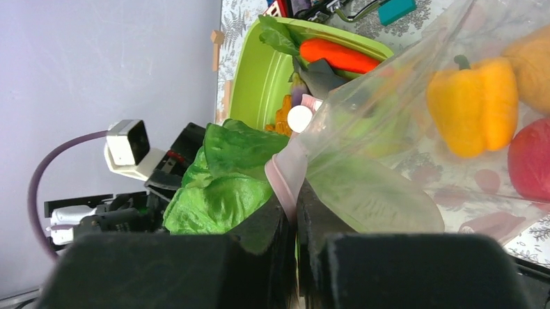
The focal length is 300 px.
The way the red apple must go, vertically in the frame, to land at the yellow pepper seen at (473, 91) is up.
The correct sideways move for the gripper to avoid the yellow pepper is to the left.
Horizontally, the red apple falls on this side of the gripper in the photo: right
